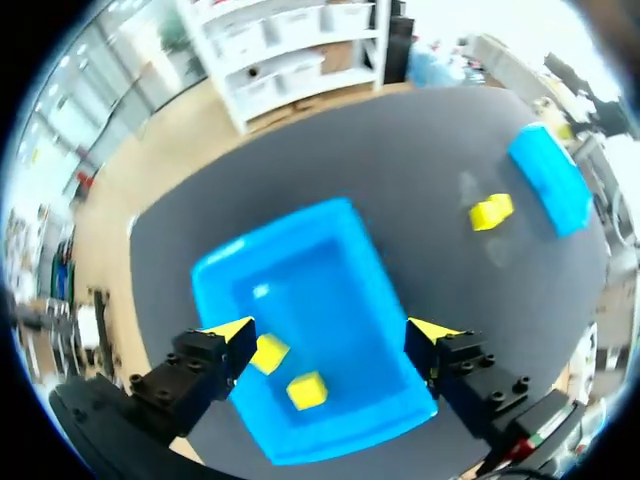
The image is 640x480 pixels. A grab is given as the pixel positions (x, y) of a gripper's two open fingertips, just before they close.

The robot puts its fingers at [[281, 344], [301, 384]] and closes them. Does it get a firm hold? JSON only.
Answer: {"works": false, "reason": "finger_hits_object"}

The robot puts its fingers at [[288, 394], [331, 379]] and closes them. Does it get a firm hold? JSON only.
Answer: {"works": true}

